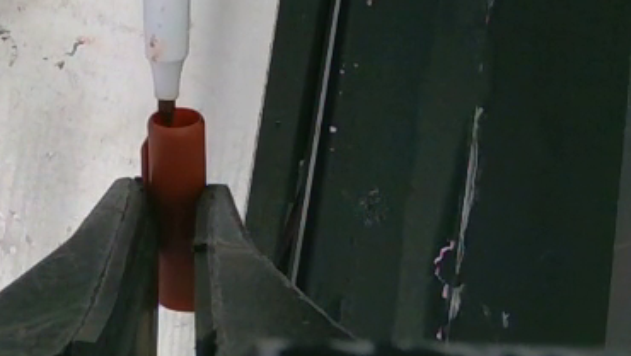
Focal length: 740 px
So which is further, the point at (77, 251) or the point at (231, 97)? That's the point at (231, 97).
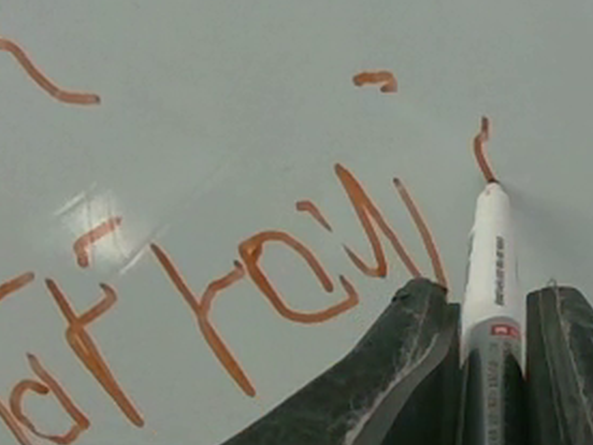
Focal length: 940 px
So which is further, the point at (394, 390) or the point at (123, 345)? That's the point at (123, 345).
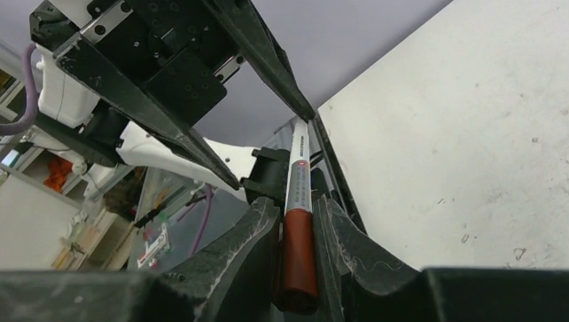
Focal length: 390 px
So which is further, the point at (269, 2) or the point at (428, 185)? That's the point at (269, 2).
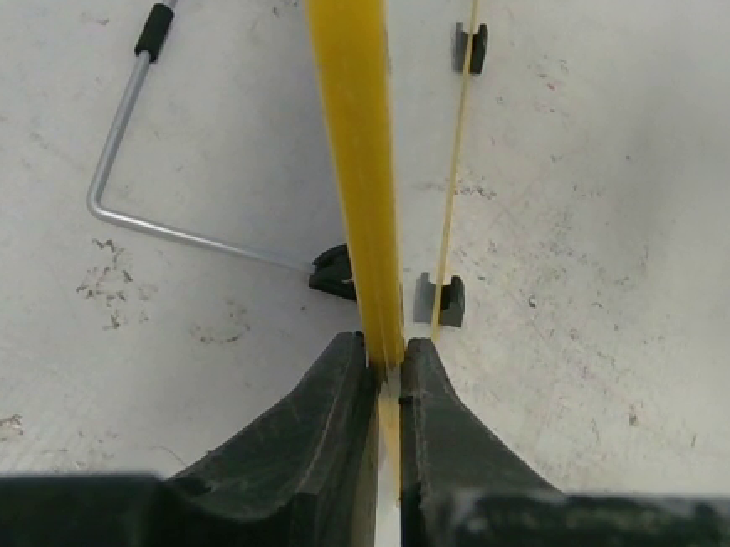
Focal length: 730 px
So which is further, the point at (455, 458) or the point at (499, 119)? That's the point at (499, 119).
